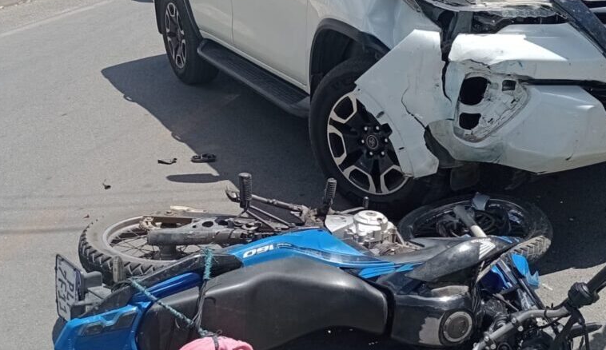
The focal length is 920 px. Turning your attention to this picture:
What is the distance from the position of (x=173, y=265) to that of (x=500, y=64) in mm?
1814

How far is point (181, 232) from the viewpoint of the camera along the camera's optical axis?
4.27 metres

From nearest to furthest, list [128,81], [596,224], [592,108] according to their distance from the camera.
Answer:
[592,108]
[596,224]
[128,81]

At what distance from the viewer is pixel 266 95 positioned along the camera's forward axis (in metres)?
6.18

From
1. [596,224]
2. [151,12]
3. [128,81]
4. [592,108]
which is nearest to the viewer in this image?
[592,108]

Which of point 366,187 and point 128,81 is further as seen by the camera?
point 128,81

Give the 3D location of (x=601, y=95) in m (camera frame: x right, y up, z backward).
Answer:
(1.44, 0.38, -4.44)

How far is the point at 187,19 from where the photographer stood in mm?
7676

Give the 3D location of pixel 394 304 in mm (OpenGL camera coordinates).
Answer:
(374, -531, -3762)

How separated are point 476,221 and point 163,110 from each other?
11.7 feet

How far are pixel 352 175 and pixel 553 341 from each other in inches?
78.2

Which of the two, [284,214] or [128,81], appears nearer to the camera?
[284,214]

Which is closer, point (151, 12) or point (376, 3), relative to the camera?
point (376, 3)

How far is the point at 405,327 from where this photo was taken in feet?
12.3

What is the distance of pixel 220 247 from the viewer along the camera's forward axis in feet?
13.7

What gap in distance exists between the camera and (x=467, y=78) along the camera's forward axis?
4.50m

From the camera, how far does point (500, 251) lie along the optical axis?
3.83 metres

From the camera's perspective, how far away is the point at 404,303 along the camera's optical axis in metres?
3.73

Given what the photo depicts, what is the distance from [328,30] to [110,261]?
1.98 m

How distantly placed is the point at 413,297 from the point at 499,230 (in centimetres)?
134

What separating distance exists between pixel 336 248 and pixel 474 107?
3.61 feet

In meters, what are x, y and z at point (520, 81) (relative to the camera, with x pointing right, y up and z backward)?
(1.03, 0.45, -4.36)

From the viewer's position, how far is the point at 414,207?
16.6ft
